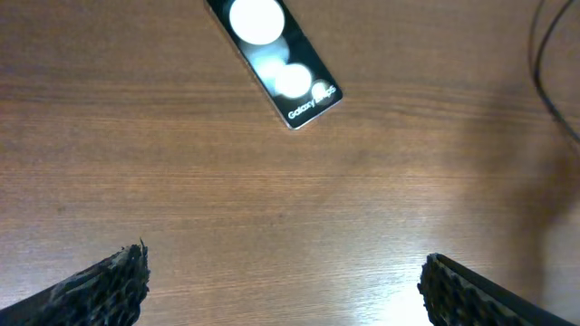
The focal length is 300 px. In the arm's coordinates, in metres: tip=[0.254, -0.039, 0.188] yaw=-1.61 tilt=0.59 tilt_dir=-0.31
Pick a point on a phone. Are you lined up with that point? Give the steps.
Phone: at (263, 30)
Spot straight below the gripper: (252, 218)
Error right in the picture ≈ 0.005 m
Error up in the picture ≈ 0.192 m
Picture right, in the arm's axes = (cos(yaw), sin(yaw)) = (cos(-1.61), sin(-1.61)) = (-0.039, -0.999)
Picture up, in the arm's axes = (-sin(yaw), cos(yaw)) = (0.999, -0.039)
Move = error right · picture right + error up · picture up = 0.005 · (-0.039, -0.999) + 0.192 · (0.999, -0.039) = (0.192, -0.012) m
Target = tip + move = (0.254, -0.039) + (0.192, -0.012) = (0.446, -0.051) m
Distance to move = √(0.192² + (-0.012)²) = 0.192 m
Lined up (within 0.02 m)? 0.192 ≥ 0.02, so no
